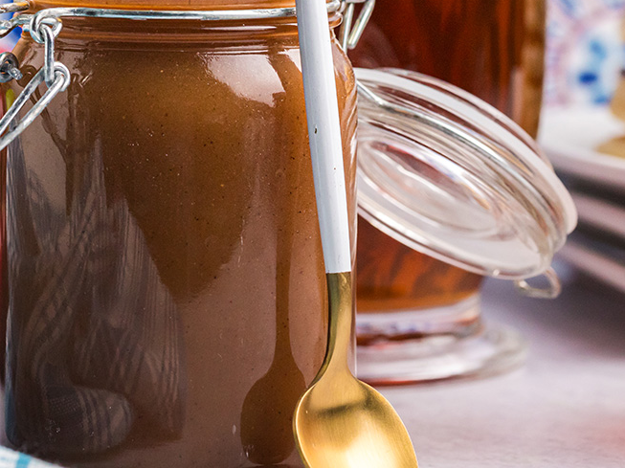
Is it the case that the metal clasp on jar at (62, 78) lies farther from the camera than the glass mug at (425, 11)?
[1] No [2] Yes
[1]
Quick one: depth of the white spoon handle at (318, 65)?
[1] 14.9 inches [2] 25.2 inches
[1]
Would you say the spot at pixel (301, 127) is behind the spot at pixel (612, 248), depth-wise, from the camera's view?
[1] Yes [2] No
[2]
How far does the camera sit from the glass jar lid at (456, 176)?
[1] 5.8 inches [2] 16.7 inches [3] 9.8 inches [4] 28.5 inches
[2]
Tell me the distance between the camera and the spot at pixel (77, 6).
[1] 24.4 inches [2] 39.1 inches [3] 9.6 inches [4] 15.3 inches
[4]
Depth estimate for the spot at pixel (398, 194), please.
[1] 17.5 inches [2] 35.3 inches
[1]
